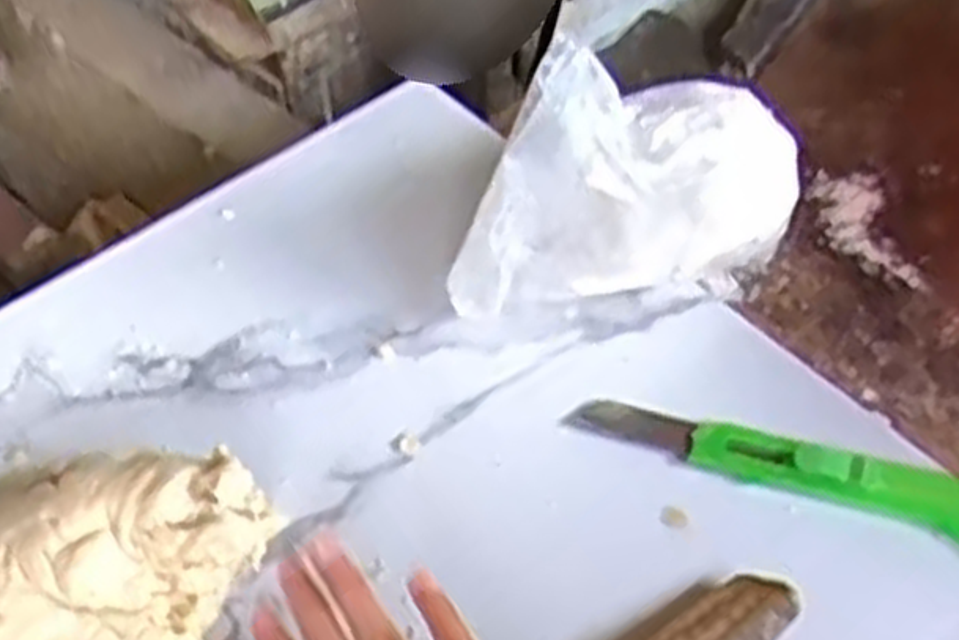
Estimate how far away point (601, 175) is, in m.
0.500
